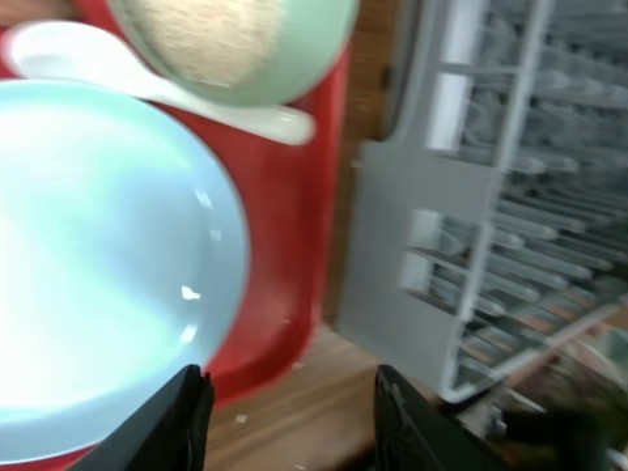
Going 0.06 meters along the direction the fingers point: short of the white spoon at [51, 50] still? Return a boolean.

true

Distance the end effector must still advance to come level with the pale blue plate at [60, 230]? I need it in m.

0.110 meters

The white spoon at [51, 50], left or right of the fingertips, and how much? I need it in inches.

left by 3.8 inches

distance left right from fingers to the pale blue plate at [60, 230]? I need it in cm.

left by 10.9 centimeters

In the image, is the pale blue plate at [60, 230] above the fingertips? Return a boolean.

true

